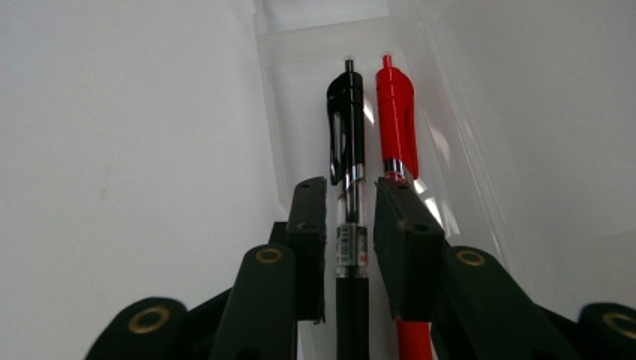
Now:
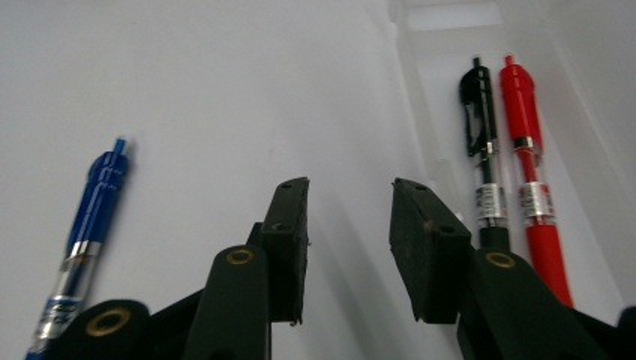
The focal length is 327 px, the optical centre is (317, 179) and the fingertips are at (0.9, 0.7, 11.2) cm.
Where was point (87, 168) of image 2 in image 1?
out of view
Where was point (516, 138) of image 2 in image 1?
[386, 160]
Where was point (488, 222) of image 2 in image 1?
[343, 271]
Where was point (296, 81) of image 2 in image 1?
[140, 100]
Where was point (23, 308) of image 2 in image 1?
out of view
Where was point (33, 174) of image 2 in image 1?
out of view
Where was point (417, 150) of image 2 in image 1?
[273, 182]
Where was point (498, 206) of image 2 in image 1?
[354, 251]
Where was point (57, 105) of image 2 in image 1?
out of view
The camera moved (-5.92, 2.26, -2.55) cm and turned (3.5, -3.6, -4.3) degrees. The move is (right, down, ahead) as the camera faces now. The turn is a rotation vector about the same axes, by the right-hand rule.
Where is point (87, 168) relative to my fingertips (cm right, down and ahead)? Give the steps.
In image 1: out of view, so can't triangulate
Estimated depth ≈ 16.5 cm
Right of the camera = (x - centre x) × depth / focal length = (87 - 317) × 16.5 / 327 = -11.6 cm
Down from the camera = (y - centre y) × depth / focal length = (168 - 179) × 16.5 / 327 = -0.6 cm
From the fingertips = (right, down, depth) - fingertips = (-11.6, -0.6, 16.5) - (0.9, 0.7, 11.2) = (-12.5, -1.3, 5.3) cm
Between the fingers? no
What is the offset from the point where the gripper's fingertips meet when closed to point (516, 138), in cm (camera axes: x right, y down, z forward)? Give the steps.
In image 1: (386, 160)
Lens distortion: small
Corrected for the turn = (386, 160) rotated by (-3.5, 3.6, 4.3) degrees = (408, 186)
Parallax in x = 408 - 516 = -108 px
Pixels from centre = 408 - 317 = 91 px
Depth = (focal length × move right - pixels from centre × move ahead) / parallax = (327 × (-5.92) - 91 × (-2.55)) / (-108) = (-1935.84 - (-232.05)) / (-108) = -1703.79 / (-108) = 15.8 cm
Right of the camera = (x - centre x) × depth / focal length = (516 - 317) × 15.8 / 327 = 9.6 cm
Down from the camera = (y - centre y) × depth / focal length = (138 - 179) × 15.8 / 327 = -2.0 cm
From the fingertips = (right, down, depth) - fingertips = (9.6, -2.0, 15.8) - (0.9, 0.7, 11.2) = (8.7, -2.7, 4.6) cm
Between the fingers? no
